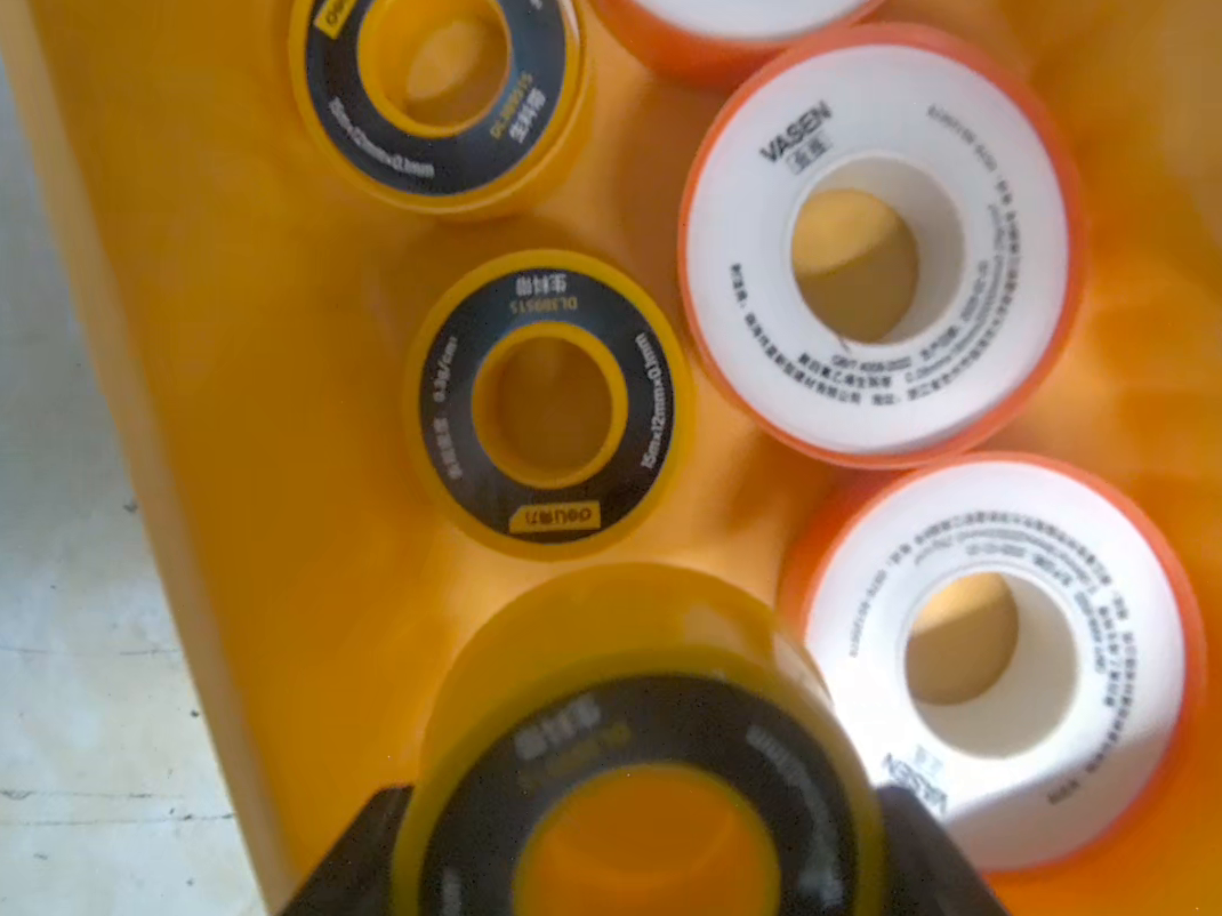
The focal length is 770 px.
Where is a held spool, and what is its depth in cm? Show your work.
Position in the image: (638, 899)
Edge pixels: (408, 812), (876, 822)
Apparent size = sqrt((876 - 408)^2 + (822 - 812)^2) = 468 px
Real size: about 4.5 cm
Depth = focal length * real size / apparent size = 770 * 4.5 / 468 = 7.4 cm
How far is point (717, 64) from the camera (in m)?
0.145
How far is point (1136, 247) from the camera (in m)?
0.137
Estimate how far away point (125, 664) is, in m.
0.168
